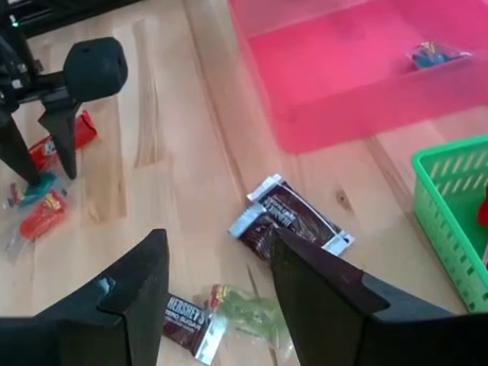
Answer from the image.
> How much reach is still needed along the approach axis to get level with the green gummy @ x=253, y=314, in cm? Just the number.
9.2
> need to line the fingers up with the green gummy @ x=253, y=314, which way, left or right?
right
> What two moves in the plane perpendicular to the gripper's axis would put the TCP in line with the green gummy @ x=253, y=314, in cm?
right 2.8, then down 10.5
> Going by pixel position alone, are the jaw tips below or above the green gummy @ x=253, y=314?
above
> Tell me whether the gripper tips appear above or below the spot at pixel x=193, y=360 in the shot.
above
